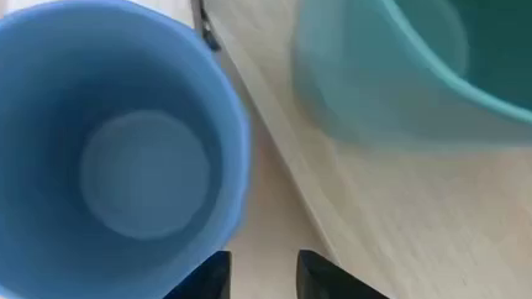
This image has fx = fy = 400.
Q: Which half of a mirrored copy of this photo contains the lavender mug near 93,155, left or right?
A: right
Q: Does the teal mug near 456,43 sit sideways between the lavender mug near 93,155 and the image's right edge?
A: yes
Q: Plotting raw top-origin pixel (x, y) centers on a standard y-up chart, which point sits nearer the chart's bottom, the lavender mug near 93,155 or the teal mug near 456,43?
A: the teal mug
